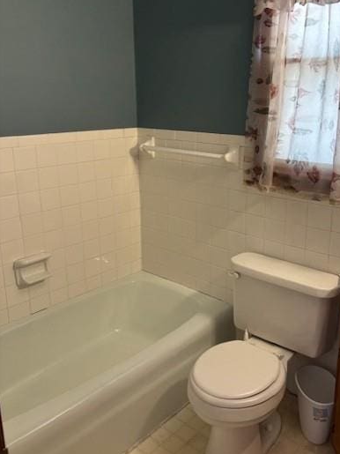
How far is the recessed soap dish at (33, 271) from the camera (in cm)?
214.6
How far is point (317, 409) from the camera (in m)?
1.924
